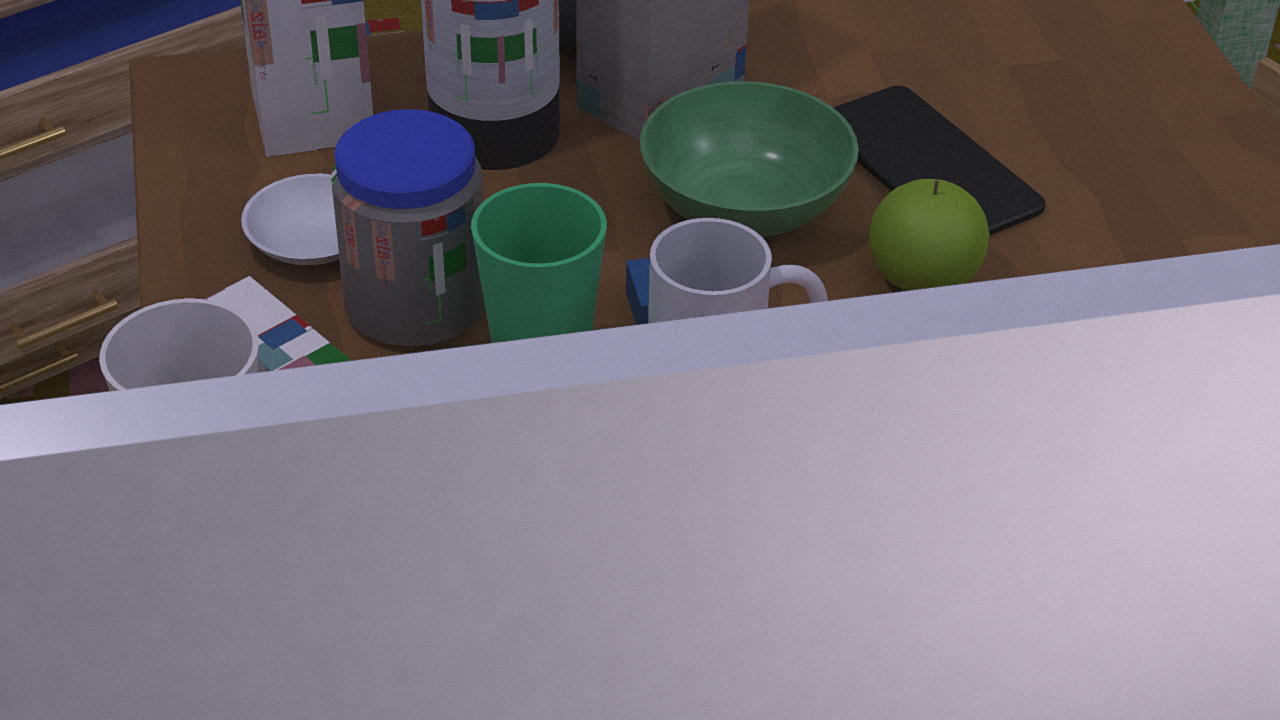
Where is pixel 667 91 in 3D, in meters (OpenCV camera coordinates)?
(0.018, -0.179, 1.365)

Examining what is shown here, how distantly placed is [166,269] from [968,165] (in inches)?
20.57

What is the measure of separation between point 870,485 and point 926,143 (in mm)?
833

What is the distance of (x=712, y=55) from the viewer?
138.5 cm

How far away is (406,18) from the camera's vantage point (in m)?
3.13

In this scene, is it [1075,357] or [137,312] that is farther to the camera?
[137,312]

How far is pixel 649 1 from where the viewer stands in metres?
1.30

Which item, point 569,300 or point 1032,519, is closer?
point 1032,519

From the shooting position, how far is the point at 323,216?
131.1 centimetres

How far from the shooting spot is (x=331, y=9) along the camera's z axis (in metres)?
1.30

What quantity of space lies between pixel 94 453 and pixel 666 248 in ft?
2.17

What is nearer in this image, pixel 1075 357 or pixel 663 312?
pixel 1075 357

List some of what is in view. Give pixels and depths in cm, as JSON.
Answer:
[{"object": "bowl", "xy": [749, 154], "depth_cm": 135.9}, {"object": "jar", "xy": [408, 227], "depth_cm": 115.7}]

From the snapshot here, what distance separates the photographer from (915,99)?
1411 mm

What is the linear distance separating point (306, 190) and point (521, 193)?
213 millimetres

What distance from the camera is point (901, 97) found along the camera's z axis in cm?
141.2

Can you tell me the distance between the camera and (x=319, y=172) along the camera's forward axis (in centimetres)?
135.2

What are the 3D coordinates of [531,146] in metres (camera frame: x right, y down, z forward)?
(-0.072, -0.141, 1.355)
